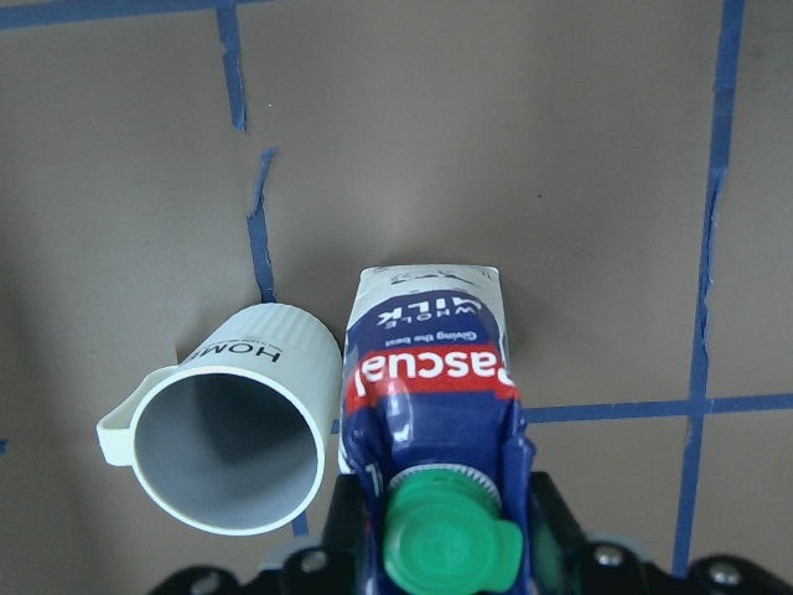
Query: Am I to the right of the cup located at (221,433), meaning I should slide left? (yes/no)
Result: yes
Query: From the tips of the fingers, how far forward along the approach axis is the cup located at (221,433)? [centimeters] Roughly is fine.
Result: around 14 cm
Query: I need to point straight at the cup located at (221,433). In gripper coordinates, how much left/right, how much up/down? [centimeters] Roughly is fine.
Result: left 11 cm, then down 3 cm
